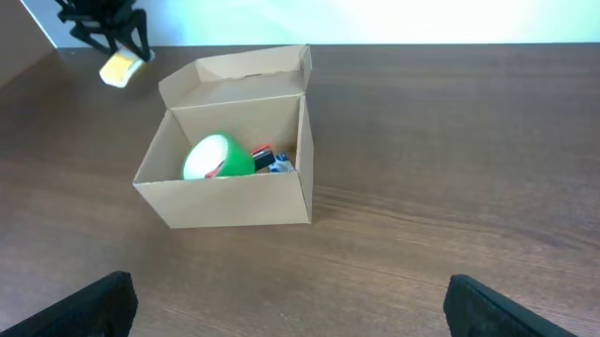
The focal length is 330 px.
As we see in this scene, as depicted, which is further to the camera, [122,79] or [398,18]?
[398,18]

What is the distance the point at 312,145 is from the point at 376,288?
210 mm

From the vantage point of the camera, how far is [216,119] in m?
0.467

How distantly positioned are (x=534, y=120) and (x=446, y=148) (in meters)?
0.136

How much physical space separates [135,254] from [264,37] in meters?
0.542

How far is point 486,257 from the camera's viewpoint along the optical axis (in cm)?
35.0

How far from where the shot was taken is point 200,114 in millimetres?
462

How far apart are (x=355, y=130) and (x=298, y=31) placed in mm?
323

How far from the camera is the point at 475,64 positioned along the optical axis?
58.0cm

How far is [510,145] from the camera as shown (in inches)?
17.57

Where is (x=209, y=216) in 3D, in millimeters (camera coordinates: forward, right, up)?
(414, -115, -61)

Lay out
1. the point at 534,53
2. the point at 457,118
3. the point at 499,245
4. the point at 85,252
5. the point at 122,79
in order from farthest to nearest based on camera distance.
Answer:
1. the point at 534,53
2. the point at 122,79
3. the point at 457,118
4. the point at 85,252
5. the point at 499,245

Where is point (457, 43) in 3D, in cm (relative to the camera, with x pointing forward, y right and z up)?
(63.0, 30.0, 23.9)

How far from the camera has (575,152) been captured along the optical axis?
423 millimetres

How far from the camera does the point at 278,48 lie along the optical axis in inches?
20.62

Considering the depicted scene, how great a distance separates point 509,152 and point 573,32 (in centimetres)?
31.4

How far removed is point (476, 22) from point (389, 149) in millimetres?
331

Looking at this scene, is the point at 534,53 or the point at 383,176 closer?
the point at 383,176

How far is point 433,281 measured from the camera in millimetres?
342

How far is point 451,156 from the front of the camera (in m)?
0.449

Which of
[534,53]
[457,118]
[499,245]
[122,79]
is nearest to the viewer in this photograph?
[499,245]

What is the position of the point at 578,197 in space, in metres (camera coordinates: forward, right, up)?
(0.381, 0.318, -0.033)

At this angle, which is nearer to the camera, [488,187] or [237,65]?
[488,187]
